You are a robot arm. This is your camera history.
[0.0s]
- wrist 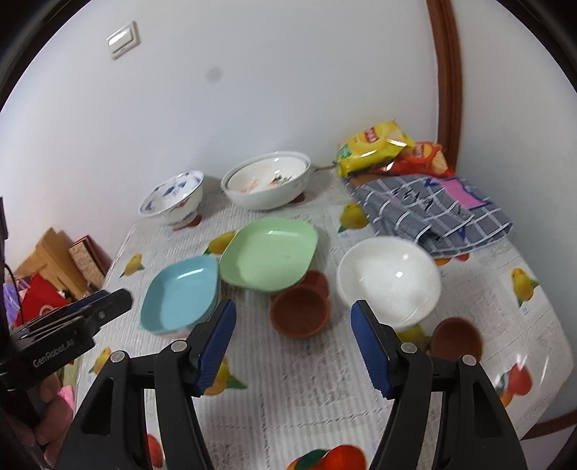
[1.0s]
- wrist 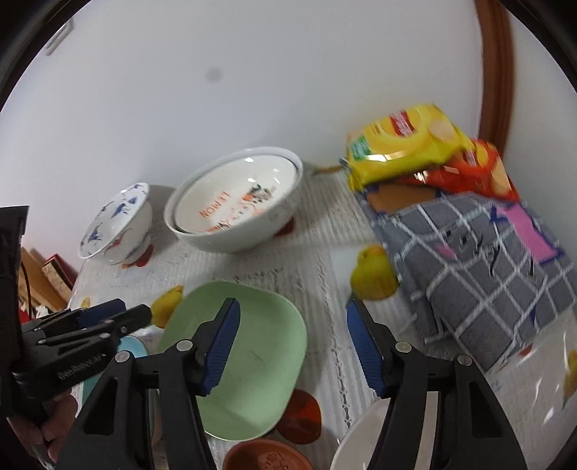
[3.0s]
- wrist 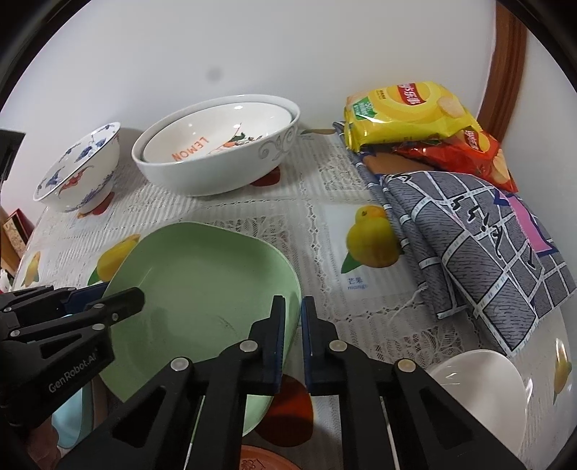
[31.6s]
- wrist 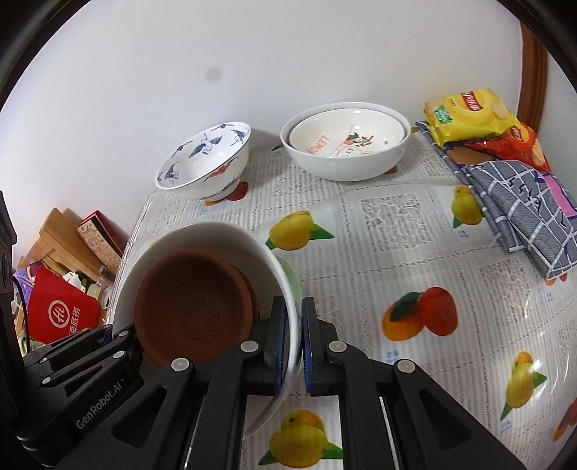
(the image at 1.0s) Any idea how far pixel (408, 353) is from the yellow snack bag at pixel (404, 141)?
Around 27 cm.
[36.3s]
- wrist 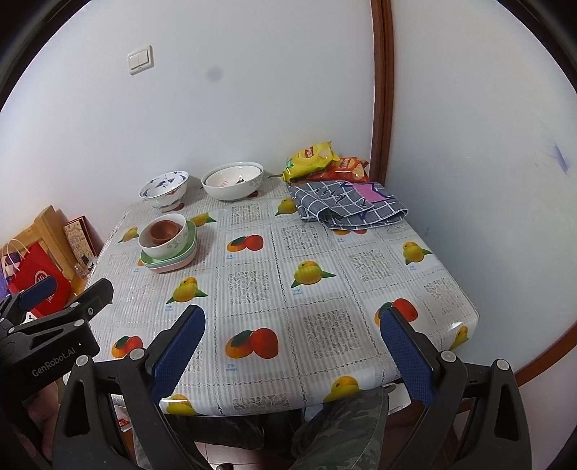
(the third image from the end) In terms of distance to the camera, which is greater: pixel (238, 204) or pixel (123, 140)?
Pixel (123, 140).
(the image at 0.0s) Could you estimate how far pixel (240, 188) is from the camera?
Around 49 cm.
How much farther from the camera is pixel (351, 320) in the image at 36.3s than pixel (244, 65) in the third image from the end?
11 cm.
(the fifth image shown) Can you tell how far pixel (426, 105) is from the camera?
Around 47 cm.
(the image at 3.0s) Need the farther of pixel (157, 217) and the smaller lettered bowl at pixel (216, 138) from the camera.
The smaller lettered bowl at pixel (216, 138).
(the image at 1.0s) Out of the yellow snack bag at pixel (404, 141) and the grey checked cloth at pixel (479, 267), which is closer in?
The grey checked cloth.
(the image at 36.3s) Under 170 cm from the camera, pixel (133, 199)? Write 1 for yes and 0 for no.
1
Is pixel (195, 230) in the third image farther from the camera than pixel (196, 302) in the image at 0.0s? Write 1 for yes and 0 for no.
0
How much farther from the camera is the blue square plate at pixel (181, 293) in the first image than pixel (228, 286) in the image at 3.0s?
17 cm.
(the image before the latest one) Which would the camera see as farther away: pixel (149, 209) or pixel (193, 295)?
Pixel (149, 209).
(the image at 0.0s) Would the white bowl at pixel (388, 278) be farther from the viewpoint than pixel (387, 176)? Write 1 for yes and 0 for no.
0
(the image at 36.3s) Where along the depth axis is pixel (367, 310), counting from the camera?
Around 36 cm.
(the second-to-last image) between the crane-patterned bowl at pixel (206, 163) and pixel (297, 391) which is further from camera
The crane-patterned bowl at pixel (206, 163).
